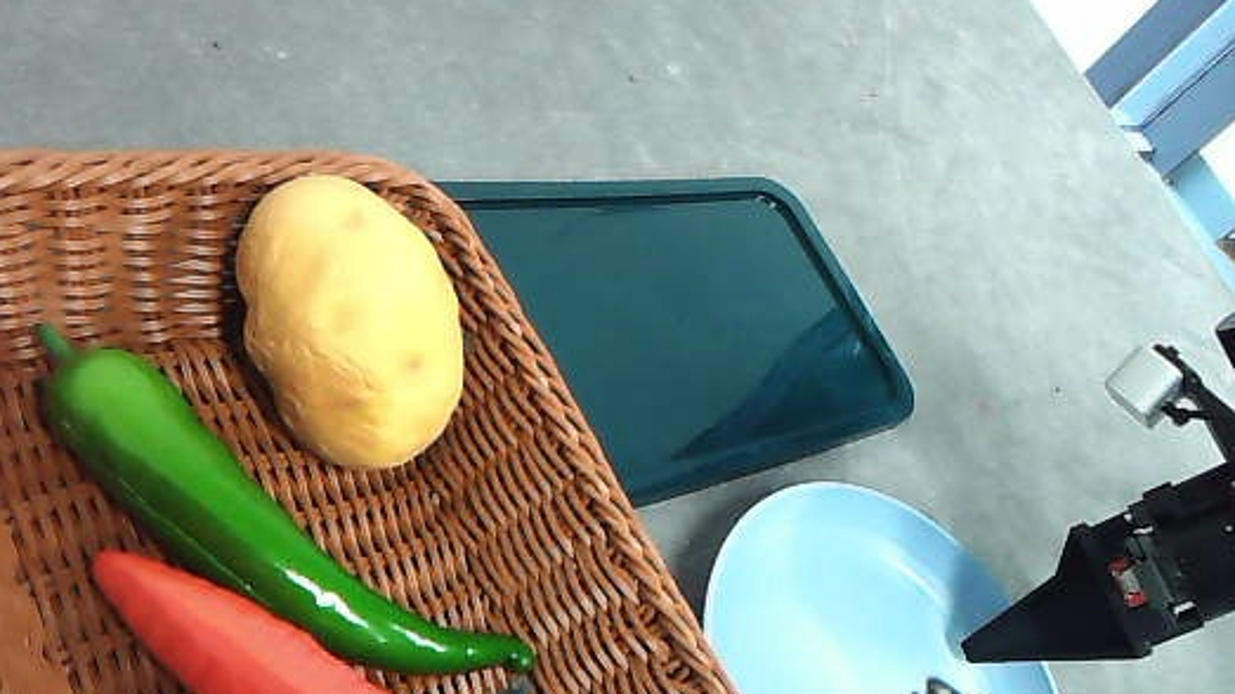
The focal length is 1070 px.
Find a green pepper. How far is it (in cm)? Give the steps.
Location: (119, 411)
Edges: (50, 377), (446, 671)
Size in the image = √((446 - 50)² + (671 - 377)²) = 493 px
True size ≈ 13.9 cm
Depth = focal length × true size / size in the image = 1070 × 13.9 / 493 = 30.2 cm
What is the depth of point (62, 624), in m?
0.295
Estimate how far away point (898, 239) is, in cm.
67.0
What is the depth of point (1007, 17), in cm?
96.5
